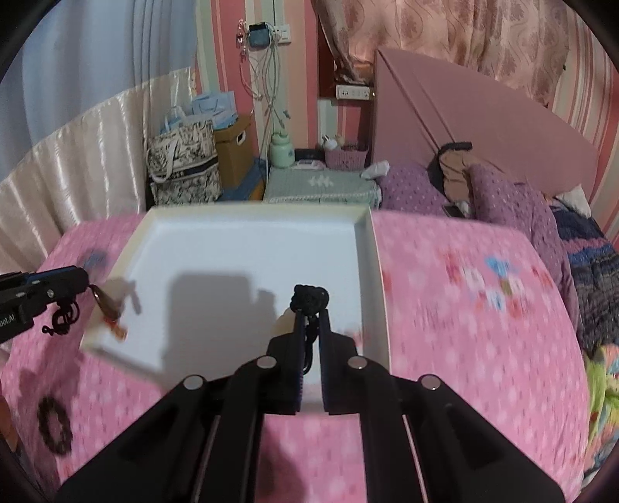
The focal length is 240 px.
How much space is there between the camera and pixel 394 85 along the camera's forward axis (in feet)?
2.392

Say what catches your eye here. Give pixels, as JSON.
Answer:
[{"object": "black bracelet", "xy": [54, 426]}]

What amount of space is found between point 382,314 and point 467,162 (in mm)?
991

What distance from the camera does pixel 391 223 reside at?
12.59 inches

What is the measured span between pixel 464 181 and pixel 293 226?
0.841 m

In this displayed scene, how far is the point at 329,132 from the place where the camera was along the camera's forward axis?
101.5 cm

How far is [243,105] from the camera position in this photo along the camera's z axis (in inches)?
35.73

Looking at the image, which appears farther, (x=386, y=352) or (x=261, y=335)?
(x=261, y=335)

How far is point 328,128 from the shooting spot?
100.1 centimetres

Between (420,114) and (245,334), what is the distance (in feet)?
3.346

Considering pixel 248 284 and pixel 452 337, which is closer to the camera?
pixel 452 337

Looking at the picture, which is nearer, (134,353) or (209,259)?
(134,353)

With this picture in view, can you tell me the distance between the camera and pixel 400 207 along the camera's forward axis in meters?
0.778

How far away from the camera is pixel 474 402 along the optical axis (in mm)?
157

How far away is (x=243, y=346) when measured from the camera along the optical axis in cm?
21.6

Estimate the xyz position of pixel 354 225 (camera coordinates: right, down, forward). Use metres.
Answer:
(0.060, -0.039, 0.317)

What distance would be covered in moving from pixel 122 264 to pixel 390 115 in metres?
0.992

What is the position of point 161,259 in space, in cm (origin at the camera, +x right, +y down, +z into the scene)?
(-20.8, 0.8, 28.8)
